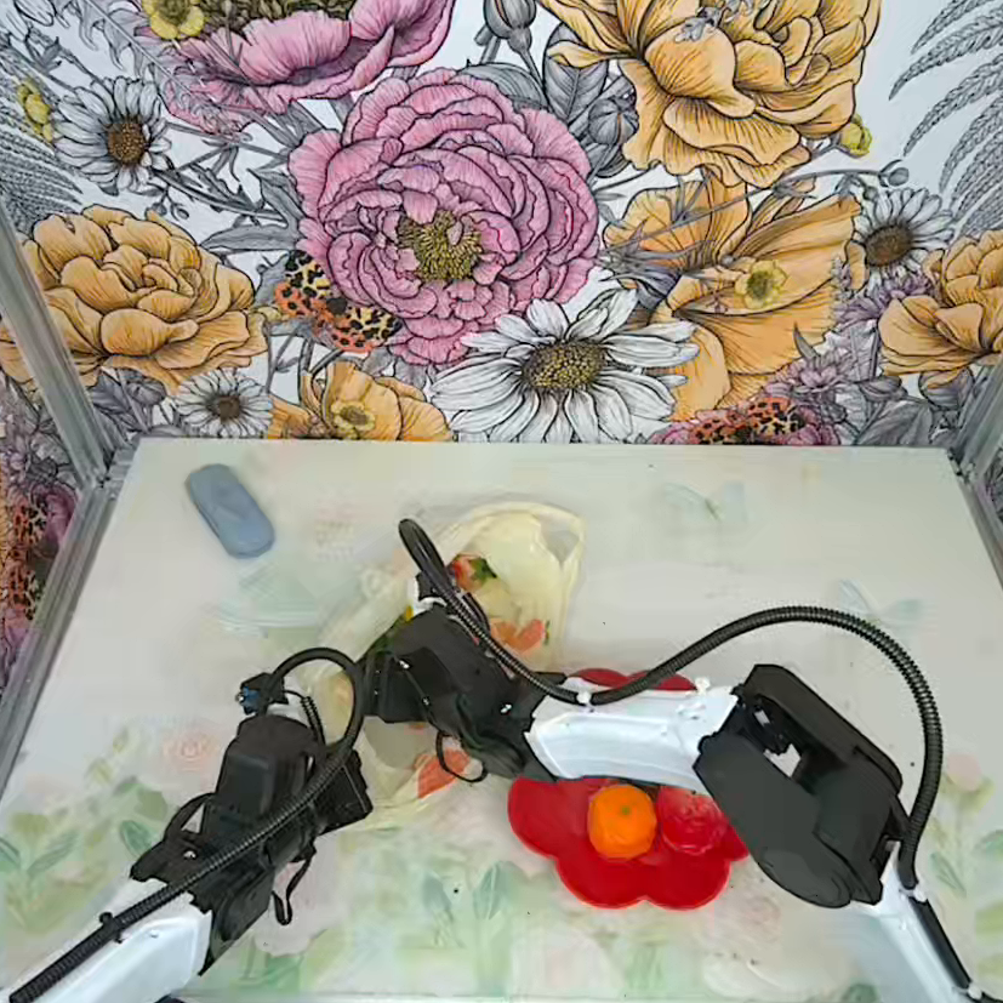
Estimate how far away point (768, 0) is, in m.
0.85
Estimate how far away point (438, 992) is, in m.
0.81
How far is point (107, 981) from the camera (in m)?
0.52
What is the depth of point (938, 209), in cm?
101.3
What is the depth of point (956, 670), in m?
1.03
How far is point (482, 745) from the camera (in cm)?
73.6
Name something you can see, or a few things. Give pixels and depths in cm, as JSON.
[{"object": "fake orange", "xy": [622, 821], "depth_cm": 86.6}, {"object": "blue-grey eraser block", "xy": [217, 493], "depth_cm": 115.6}]
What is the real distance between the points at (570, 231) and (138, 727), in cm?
71.4
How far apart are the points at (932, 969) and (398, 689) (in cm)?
48.2
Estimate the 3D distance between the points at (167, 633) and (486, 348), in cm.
51.4
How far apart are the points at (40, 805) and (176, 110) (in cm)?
71.1
